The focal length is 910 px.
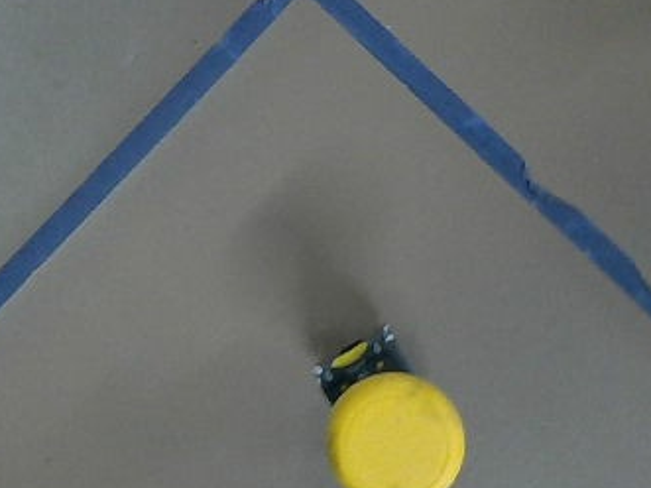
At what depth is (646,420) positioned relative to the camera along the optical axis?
339 millimetres

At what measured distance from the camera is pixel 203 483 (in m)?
0.340

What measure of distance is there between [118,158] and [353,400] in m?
0.130

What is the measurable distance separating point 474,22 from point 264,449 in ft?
0.561

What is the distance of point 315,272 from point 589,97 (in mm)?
113

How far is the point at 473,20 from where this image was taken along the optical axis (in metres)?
0.326

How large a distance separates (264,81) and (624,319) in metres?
0.152

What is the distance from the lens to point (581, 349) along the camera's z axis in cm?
33.7

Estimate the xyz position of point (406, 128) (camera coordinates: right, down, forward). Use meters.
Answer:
(0.028, -0.041, 0.329)

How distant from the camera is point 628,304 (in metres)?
0.335

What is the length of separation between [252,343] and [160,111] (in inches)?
3.59

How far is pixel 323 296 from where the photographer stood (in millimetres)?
334

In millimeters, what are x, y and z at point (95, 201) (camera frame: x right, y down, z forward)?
(-85, -15, 330)

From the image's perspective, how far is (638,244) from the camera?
333 mm

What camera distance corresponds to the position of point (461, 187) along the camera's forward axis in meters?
0.331

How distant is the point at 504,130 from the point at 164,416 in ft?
0.527

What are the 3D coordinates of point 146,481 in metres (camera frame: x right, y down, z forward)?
(-0.067, 0.088, 0.340)

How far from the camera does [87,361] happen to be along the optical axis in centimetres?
33.6
